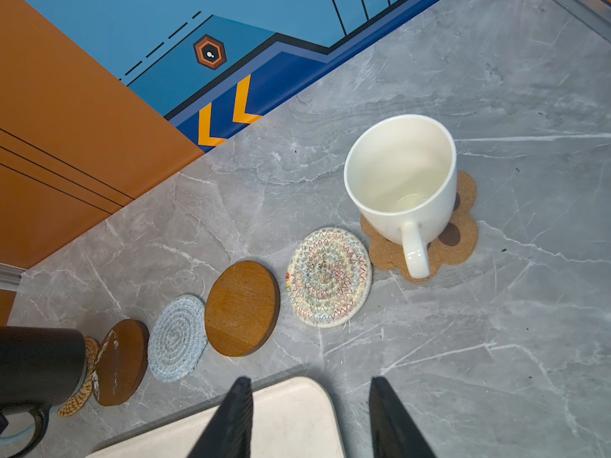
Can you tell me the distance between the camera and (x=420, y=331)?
0.853 feet

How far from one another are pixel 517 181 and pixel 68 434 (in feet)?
2.17

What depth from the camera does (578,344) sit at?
20.7 cm

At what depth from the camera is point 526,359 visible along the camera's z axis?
217mm

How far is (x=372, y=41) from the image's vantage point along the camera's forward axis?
458mm

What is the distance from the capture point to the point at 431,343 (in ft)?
0.83

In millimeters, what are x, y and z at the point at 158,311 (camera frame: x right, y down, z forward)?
(-219, 116, 437)

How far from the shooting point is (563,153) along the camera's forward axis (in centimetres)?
25.6

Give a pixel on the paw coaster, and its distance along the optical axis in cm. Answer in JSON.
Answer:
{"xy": [464, 246], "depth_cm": 26.2}

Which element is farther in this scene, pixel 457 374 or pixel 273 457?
pixel 273 457

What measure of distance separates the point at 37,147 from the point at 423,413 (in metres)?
0.67

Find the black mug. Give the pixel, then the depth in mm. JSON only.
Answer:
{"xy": [1, 369], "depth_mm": 281}

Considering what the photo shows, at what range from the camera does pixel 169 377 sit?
0.37 m

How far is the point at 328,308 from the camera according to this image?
0.30 metres

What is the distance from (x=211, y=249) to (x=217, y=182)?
115 mm

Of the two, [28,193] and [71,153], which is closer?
[71,153]

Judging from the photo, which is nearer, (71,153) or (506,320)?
(506,320)

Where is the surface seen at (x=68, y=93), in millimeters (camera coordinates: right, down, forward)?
(-354, -190, 439)

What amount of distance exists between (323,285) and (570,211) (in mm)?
233
